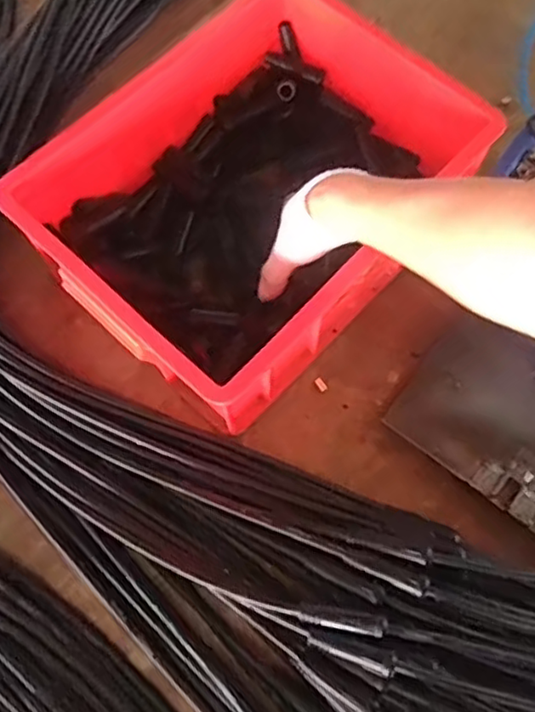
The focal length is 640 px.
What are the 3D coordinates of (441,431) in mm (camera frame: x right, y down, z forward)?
(177, 76, 647)

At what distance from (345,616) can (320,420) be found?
19.5 cm

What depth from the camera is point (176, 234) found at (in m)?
0.697

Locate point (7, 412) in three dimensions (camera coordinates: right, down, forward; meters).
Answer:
(-0.250, 0.054, 0.626)

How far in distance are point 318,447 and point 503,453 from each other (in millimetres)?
186

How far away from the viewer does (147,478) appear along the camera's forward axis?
23.95 inches

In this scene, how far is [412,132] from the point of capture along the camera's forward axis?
709 millimetres

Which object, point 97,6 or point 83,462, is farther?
point 97,6

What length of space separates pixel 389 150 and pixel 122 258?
325mm

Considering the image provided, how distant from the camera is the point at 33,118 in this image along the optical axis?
764mm

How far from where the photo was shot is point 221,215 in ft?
2.328

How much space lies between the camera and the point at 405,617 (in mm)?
534

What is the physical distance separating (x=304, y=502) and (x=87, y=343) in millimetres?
289

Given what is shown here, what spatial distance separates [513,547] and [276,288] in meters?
0.339

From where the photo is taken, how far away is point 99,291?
0.563 metres

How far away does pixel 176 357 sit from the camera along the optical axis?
53.4cm

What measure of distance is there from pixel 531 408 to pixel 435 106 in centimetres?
32.7

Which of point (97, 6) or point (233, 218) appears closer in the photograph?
point (233, 218)

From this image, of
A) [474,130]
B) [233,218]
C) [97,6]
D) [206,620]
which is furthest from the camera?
[97,6]

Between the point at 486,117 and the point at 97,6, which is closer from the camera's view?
the point at 486,117

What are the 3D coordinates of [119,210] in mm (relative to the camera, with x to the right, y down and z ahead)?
(-153, -152, 670)

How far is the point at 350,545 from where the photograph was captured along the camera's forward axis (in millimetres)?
555

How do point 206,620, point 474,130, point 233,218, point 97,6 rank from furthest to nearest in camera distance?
point 97,6 → point 233,218 → point 474,130 → point 206,620
